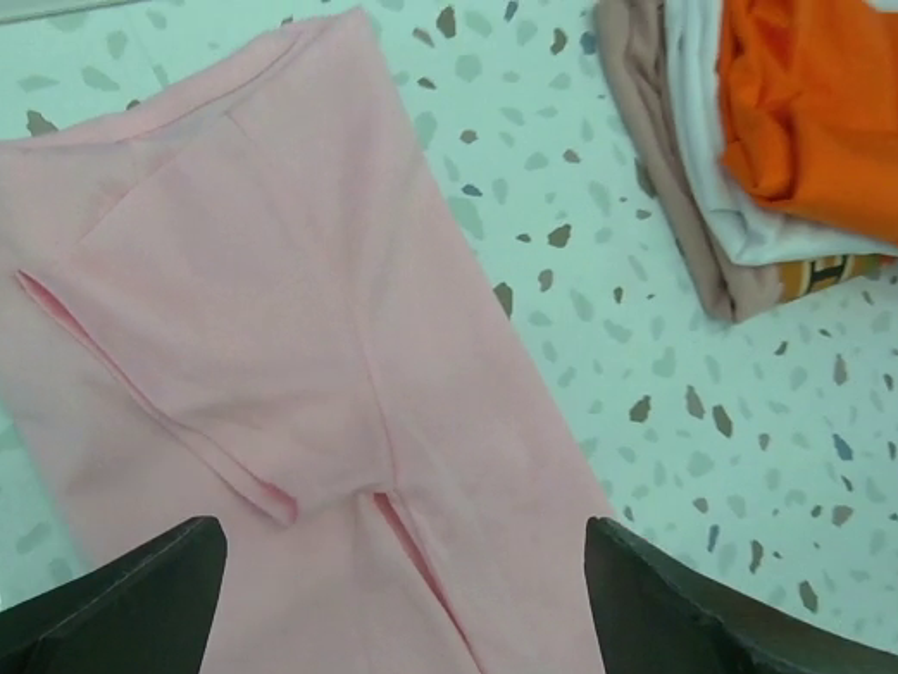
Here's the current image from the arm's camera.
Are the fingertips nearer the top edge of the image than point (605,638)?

yes

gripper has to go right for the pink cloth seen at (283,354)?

no

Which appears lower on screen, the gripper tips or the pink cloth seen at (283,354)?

the gripper tips

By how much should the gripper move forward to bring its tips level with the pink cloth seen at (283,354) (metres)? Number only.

0.144

